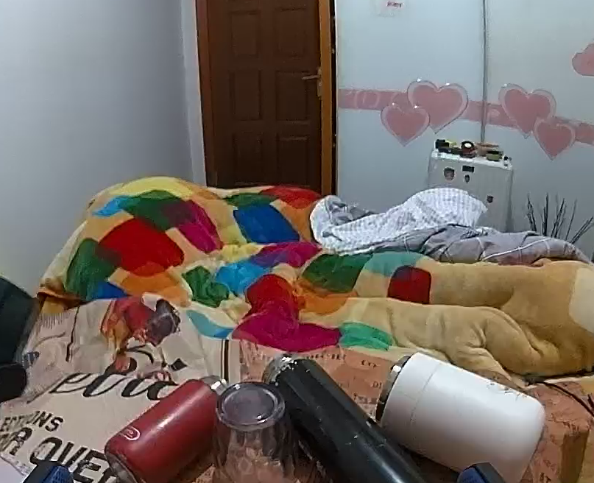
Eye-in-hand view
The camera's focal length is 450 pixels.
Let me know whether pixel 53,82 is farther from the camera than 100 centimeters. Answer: Yes.
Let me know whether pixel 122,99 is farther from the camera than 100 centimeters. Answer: Yes.
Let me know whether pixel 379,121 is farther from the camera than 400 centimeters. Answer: No.
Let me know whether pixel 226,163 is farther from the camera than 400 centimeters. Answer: No.
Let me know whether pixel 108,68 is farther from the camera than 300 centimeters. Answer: No.
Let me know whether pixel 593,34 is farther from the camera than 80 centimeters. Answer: Yes.
